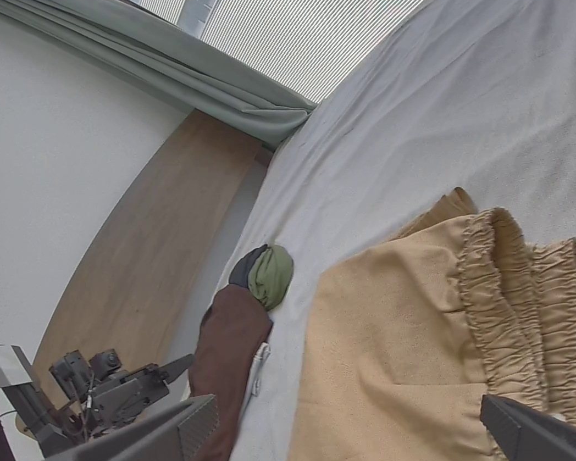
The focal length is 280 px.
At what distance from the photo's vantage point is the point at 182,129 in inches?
51.70

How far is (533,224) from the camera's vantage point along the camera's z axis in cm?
15.2

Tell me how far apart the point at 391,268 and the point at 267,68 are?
126.4 cm

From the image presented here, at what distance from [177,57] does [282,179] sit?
0.792 meters

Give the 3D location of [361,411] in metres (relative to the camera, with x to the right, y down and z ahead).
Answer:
(0.048, 0.127, 0.171)

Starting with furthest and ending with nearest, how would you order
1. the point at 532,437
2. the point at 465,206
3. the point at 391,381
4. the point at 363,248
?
the point at 363,248, the point at 465,206, the point at 391,381, the point at 532,437

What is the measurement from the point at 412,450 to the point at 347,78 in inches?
45.39

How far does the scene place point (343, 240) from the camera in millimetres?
391

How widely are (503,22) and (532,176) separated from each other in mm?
326

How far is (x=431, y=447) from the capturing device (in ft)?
0.379

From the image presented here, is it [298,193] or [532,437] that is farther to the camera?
[298,193]

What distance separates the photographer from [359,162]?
1.575ft

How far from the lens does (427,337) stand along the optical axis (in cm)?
17.7

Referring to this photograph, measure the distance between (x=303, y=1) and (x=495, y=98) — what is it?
1.075 meters

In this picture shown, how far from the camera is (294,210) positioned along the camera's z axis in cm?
66.7

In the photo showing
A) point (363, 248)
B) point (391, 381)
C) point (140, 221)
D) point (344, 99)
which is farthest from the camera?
point (140, 221)

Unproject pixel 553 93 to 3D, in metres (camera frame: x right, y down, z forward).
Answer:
(0.229, -0.134, 0.174)

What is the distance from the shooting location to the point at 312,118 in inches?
45.50

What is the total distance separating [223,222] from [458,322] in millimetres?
1130

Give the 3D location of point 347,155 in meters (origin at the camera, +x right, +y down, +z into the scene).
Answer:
(0.114, -0.149, 0.546)

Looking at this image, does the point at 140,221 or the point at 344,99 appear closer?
the point at 344,99

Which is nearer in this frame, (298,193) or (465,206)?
(465,206)

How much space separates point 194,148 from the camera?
129.8cm
